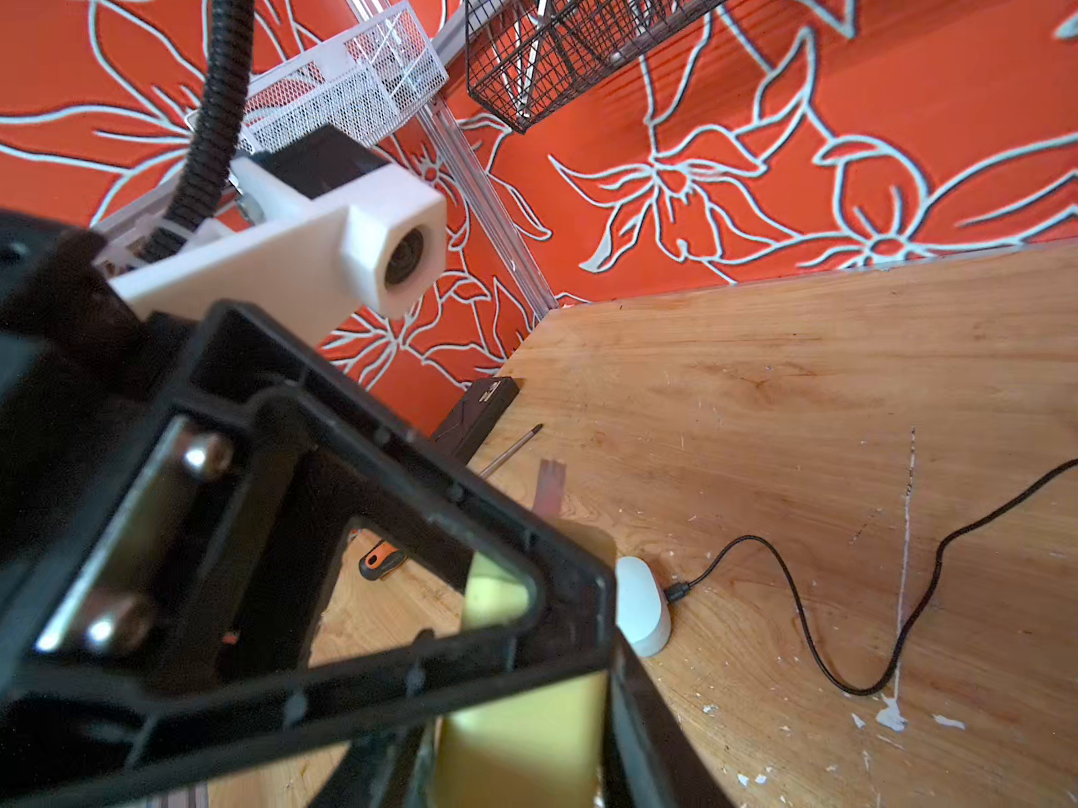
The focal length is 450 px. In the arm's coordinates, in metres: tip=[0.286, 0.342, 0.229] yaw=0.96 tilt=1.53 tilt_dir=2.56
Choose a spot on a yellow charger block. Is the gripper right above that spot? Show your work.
Yellow charger block: at (523, 745)
Going straight down, the gripper lands: below the picture
Error right in the picture ≈ 0.007 m
Error up in the picture ≈ -0.023 m (measured in the arm's xy plane; from this camera angle, the point appears above the landing spot)
Picture right, in the arm's axes = (cos(yaw), sin(yaw)) = (cos(0.96), sin(0.96)) = (0.574, 0.819)
Picture up, in the arm's axes = (-sin(yaw), cos(yaw)) = (-0.819, 0.574)
Move = error right × picture right + error up × picture up = 0.007 × (0.574, 0.819) + (-0.023) × (-0.819, 0.574) = (0.023, -0.007) m
New position = tip + move = (0.286, 0.342) + (0.023, -0.007) = (0.309, 0.335) m
Length of the move = √(0.023² + (-0.007)²) = 0.024 m
Lined up (within 0.02 m)? 0.024 ≥ 0.02, so no
